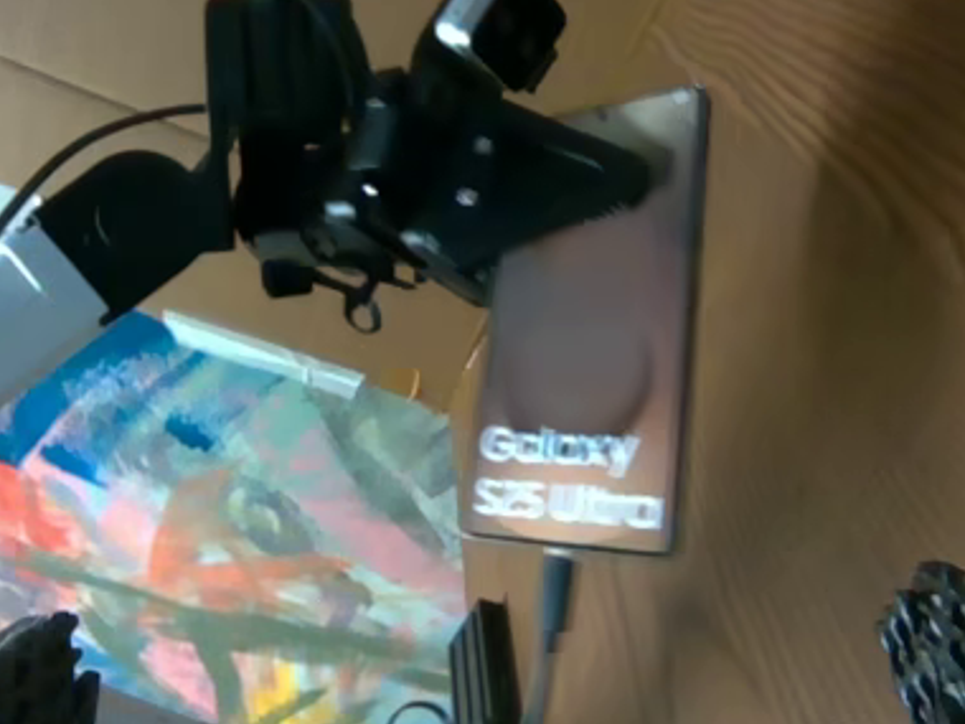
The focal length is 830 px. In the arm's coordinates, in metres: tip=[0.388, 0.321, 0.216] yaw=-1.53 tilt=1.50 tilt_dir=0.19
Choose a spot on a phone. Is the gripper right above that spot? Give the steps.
Phone: pixel (590, 349)
Spot straight below the gripper: right of the image
Offset right in the image ≈ -0.041 m
Offset up in the image ≈ 0.168 m
Image right, in the arm's axes = (cos(yaw), sin(yaw)) = (cos(-1.53), sin(-1.53)) = (0.041, -0.999)
Image up, in the arm's axes = (-sin(yaw), cos(yaw)) = (0.999, 0.041)
Move = offset right × image right + offset up × image up = -0.041 × (0.041, -0.999) + 0.168 × (0.999, 0.041) = (0.166, 0.048) m
Target = tip + move = (0.388, 0.321) + (0.166, 0.048) = (0.554, 0.369) m
Length of the move = √(0.166² + 0.048²) = 0.173 m
Lined up (within 0.02 m)? 0.173 ≥ 0.02, so no
